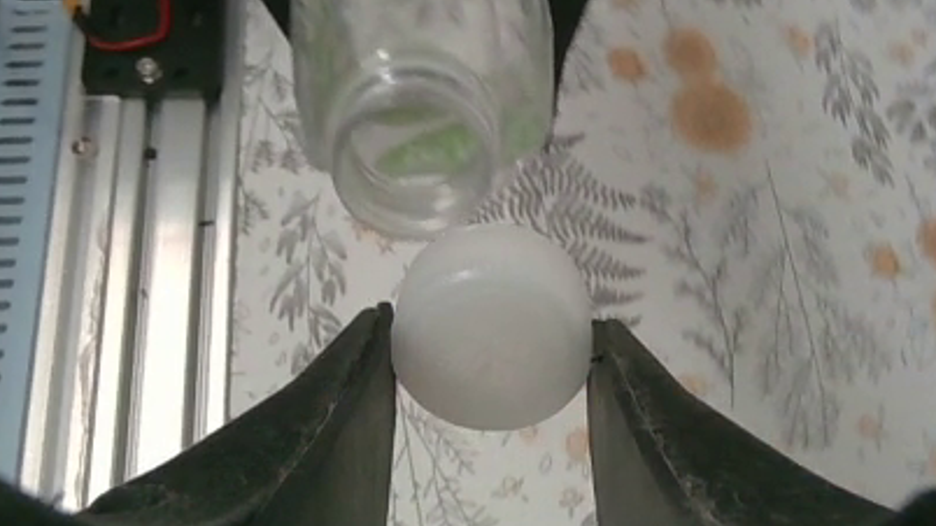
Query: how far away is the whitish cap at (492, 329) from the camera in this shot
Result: 13.8 centimeters
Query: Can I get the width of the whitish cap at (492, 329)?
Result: 3.0 centimeters
